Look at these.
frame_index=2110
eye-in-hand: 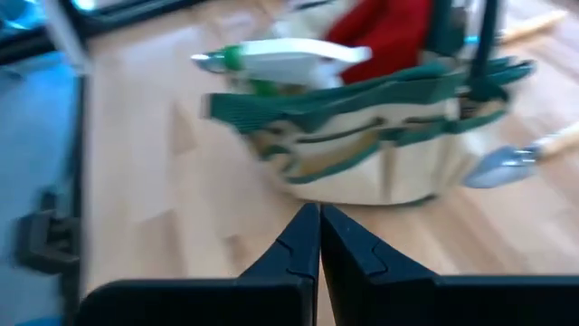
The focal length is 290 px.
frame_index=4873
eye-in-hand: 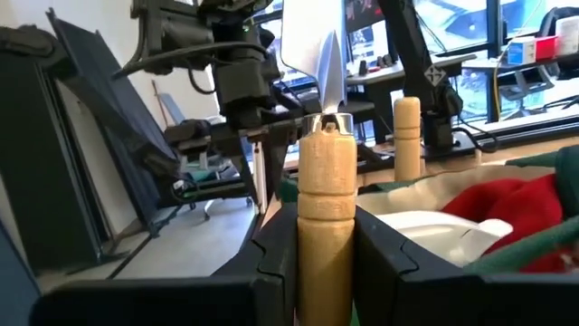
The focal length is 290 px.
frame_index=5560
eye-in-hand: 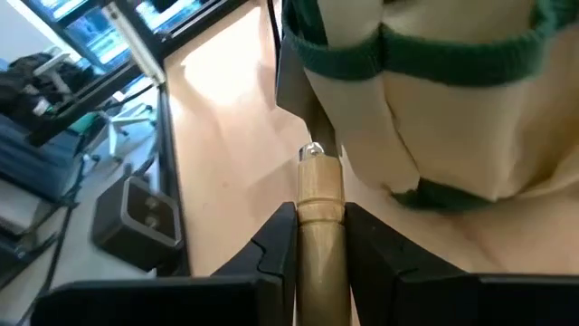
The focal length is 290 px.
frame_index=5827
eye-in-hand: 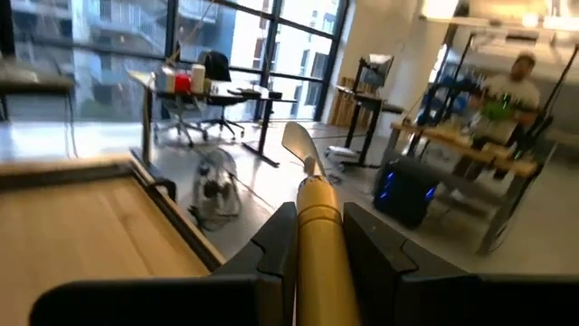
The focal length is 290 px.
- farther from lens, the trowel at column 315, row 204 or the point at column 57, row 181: The point at column 57, row 181
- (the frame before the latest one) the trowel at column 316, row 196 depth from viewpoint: 94 mm
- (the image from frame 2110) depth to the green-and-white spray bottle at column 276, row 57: 182 mm
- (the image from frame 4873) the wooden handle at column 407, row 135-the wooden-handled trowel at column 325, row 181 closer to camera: The wooden-handled trowel
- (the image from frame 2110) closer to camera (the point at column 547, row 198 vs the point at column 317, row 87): The point at column 317, row 87
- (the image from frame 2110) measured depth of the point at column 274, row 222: 291 mm
